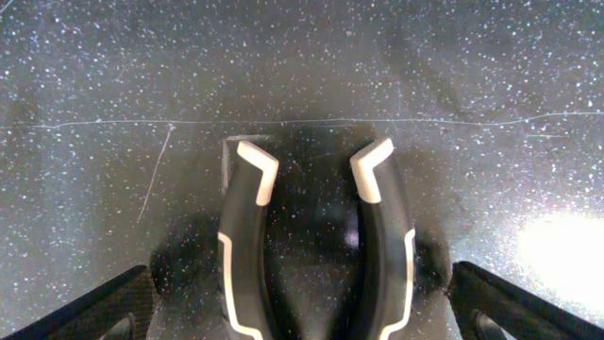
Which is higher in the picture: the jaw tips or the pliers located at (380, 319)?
the jaw tips
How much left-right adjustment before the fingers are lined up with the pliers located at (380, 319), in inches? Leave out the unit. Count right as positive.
1.0
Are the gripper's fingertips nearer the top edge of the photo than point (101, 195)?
no
